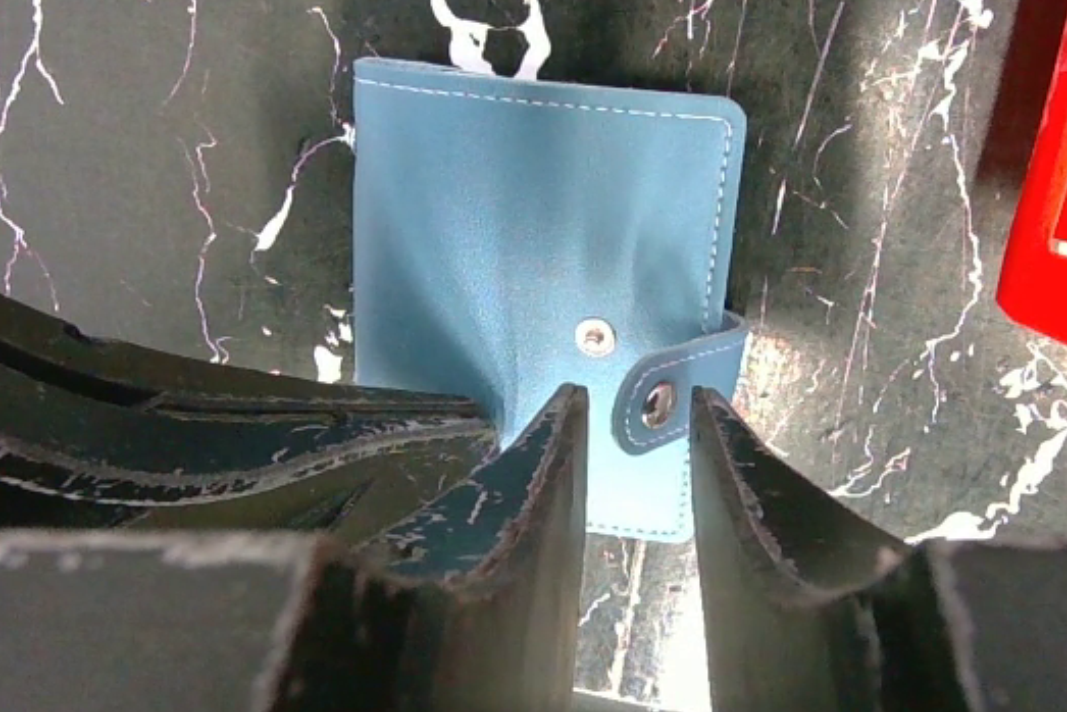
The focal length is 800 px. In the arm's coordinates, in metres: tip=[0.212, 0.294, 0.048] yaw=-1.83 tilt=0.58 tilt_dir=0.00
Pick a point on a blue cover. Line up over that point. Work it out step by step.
Blue cover: pixel (527, 209)
Spot straight below the gripper: (644, 404)
Error right in the image ≈ -0.025 m
Error up in the image ≈ 0.034 m
Image right, in the arm's axes = (cos(yaw), sin(yaw)) = (cos(-1.83), sin(-1.83)) = (-0.256, -0.967)
Image up, in the arm's axes = (-sin(yaw), cos(yaw)) = (0.967, -0.256)
Move = error right × image right + error up × image up = -0.025 × (-0.256, -0.967) + 0.034 × (0.967, -0.256) = (0.039, 0.015) m
New position = tip + move = (0.212, 0.294) + (0.039, 0.015) = (0.251, 0.309) m
Distance to move = √(0.039² + 0.015²) = 0.042 m
Lined up before the move (within 0.02 m)? 0.042 ≥ 0.02, so no
